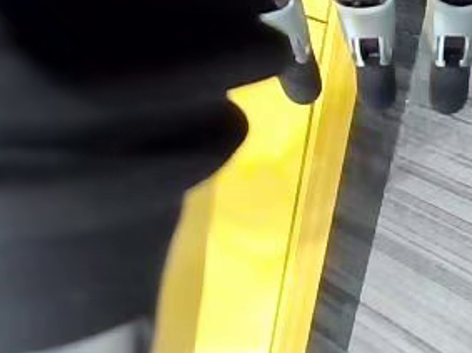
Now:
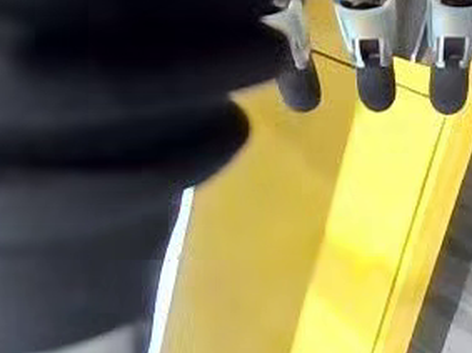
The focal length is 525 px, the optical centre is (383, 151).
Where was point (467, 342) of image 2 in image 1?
[388, 264]
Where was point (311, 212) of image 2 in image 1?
hidden
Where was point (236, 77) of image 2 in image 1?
on the gripper
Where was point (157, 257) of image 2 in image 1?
on the gripper
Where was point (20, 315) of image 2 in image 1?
on the gripper
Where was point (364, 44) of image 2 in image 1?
on the gripper
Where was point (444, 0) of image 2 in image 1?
on the gripper
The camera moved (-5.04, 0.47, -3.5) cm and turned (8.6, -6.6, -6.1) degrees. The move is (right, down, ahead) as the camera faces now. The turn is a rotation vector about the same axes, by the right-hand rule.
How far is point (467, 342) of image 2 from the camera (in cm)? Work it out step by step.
Same point in image 1: (388, 264)
Lens distortion: small
With the camera's turn undone = (388, 264) rotated by (-8.6, 6.6, 6.1) degrees = (433, 354)
Parallax in x = 433 − 467 = -34 px
Pixels from centre = 433 − 383 = 50 px
Depth = (focal length × move right − pixels from centre × move ahead) ÷ parallax = (525 × (-5.04) − 50 × (-3.5)) ÷ (-34) = (-2646 − (-175)) ÷ (-34) = -2471 ÷ (-34) = 72.7 cm
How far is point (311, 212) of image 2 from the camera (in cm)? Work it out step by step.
Same point in image 1: hidden, so can't triangulate
Depth ≈ 69.9 cm
